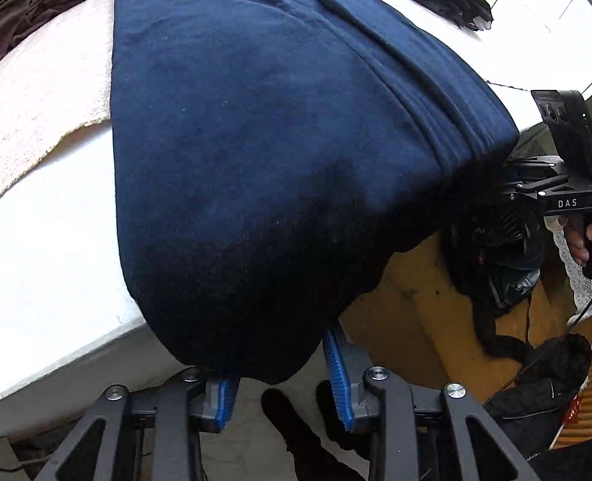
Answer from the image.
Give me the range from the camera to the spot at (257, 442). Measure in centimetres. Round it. 64
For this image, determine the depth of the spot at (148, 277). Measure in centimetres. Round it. 6
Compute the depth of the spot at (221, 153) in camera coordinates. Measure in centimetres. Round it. 8
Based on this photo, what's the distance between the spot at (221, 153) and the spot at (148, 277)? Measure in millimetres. 44
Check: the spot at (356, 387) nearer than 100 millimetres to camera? Yes.
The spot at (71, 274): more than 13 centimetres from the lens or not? No.
